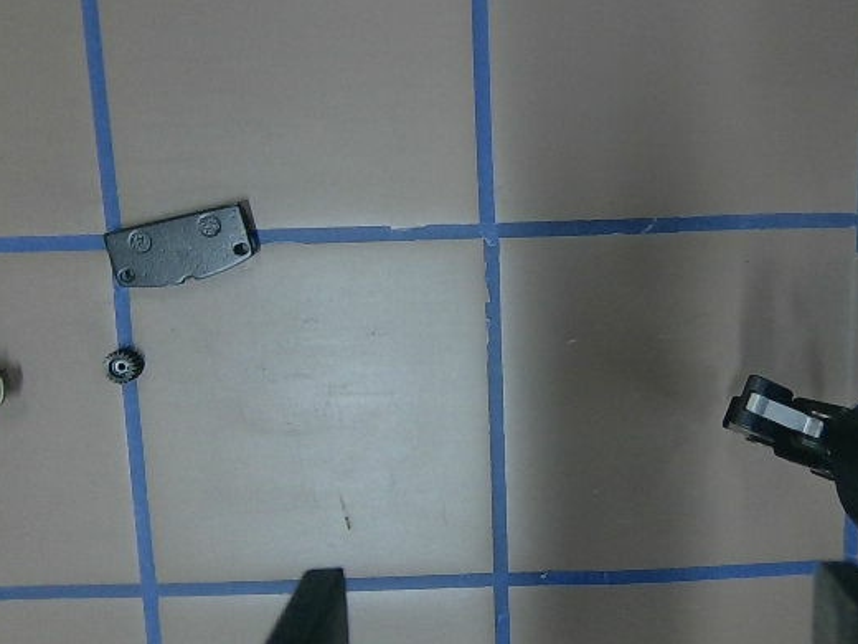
> How far must I translate sideways so my jaws align with the small dark toothed bearing gear?
268 millimetres left
